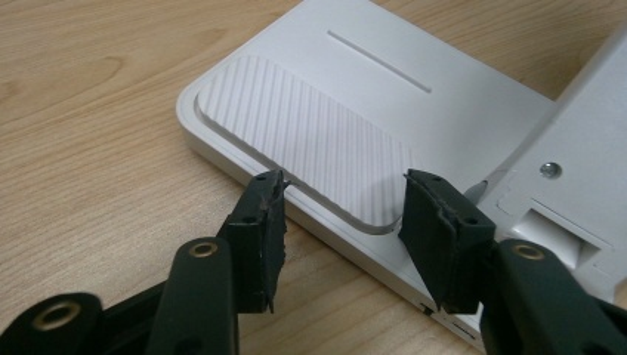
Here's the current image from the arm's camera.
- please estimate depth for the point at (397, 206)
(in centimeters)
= 10.2
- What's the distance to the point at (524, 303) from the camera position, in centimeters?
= 5.3
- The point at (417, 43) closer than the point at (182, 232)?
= No
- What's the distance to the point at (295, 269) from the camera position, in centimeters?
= 11.7
